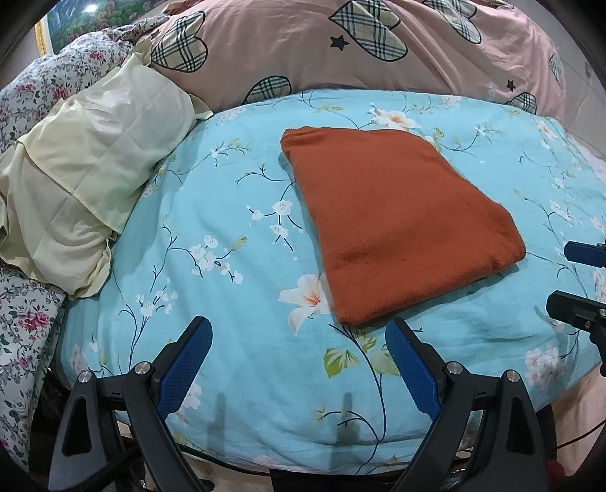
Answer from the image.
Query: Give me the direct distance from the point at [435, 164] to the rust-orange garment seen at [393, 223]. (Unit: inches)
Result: 6.2 in
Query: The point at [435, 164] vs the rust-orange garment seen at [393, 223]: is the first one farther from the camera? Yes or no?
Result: Yes
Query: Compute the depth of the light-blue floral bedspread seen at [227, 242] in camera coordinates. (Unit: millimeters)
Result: 285 mm
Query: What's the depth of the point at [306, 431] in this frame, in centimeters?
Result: 15.2 cm
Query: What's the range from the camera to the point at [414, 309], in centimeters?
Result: 19.0 cm
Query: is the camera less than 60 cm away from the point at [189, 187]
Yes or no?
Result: Yes
